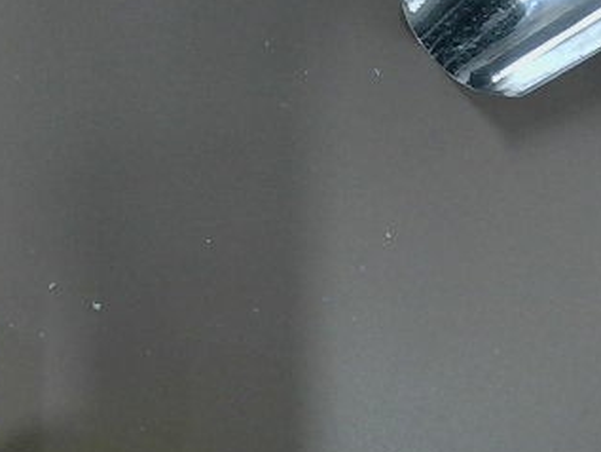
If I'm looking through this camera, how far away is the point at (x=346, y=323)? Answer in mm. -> Roughly 346 mm.
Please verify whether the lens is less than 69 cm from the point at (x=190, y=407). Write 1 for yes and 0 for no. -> 1
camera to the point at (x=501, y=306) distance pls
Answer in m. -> That's 0.336 m.
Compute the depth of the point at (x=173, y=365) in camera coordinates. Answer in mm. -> Estimated at 358 mm.
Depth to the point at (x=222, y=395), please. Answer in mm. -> Depth: 356 mm.
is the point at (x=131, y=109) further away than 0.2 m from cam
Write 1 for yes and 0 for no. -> 1
